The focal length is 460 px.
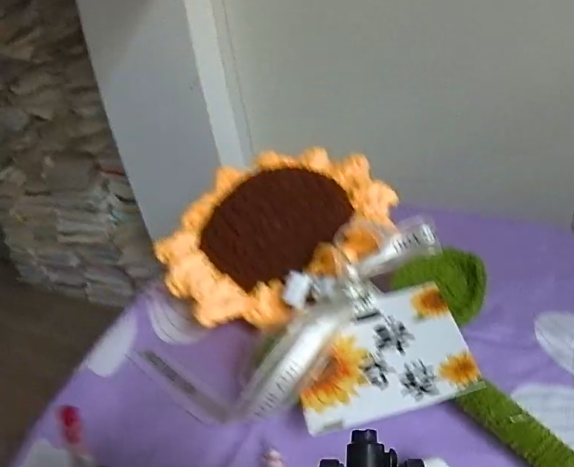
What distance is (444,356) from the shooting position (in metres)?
0.256

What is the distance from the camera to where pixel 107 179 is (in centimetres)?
102.3

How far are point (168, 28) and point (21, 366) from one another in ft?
3.517

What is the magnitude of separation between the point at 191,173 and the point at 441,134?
1.329 ft

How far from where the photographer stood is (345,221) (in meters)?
0.358

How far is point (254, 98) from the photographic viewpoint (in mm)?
716

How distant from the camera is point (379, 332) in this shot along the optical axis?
0.922 ft

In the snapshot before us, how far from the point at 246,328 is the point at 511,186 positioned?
44.8 cm

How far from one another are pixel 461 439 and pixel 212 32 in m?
0.641

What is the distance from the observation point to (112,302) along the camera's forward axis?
1.309 metres

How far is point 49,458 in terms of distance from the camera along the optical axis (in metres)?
0.284

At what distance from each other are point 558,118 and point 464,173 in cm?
16.2

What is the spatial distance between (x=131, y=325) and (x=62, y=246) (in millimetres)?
1046

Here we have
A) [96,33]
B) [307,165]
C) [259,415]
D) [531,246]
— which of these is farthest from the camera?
[96,33]

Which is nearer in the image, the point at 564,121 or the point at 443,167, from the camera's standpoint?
the point at 564,121

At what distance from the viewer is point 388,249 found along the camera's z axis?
0.322 meters

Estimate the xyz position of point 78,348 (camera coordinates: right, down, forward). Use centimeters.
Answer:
(-60.7, 28.7, 119.5)

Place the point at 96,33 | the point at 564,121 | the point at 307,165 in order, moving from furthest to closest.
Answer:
1. the point at 96,33
2. the point at 564,121
3. the point at 307,165

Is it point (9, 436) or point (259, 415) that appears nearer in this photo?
point (259, 415)

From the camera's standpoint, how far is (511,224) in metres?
0.405

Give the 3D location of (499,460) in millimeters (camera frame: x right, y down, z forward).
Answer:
(121, 127, 218)

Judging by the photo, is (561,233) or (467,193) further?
(467,193)

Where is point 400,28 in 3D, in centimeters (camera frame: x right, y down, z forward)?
(13.2, -27.8, 55.5)
